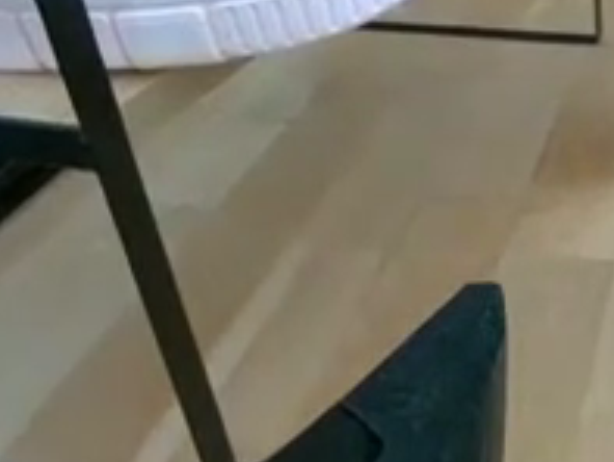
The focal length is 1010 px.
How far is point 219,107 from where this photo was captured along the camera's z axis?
23.26 inches

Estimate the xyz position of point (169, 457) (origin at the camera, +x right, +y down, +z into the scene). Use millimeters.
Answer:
(-43, 75, 355)

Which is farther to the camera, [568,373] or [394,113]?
[394,113]

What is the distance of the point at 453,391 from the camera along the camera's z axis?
0.254 ft

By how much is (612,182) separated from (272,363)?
7.06 inches

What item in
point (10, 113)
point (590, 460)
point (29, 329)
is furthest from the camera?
point (29, 329)

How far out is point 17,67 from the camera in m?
0.253

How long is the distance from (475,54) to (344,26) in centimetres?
38.7

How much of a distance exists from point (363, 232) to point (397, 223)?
16 millimetres

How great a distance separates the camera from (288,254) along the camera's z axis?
449 mm

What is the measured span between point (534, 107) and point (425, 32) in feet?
0.448

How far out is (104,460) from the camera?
0.360m

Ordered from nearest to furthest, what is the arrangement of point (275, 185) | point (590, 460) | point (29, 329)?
point (590, 460) < point (29, 329) < point (275, 185)

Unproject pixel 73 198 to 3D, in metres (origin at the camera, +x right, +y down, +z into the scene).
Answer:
(-0.112, -0.017, 0.524)

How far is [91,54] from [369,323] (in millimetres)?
200

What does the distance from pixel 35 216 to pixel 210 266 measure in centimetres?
11.1

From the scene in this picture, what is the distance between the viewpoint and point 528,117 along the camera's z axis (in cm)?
52.0

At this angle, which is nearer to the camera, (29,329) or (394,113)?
(29,329)

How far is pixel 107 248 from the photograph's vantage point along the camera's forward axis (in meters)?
0.477

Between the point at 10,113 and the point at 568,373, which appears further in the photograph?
the point at 568,373

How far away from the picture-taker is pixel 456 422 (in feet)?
0.236

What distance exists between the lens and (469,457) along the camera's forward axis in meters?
0.070

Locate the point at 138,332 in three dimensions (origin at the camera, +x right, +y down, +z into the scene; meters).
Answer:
(-0.064, 0.039, 0.418)
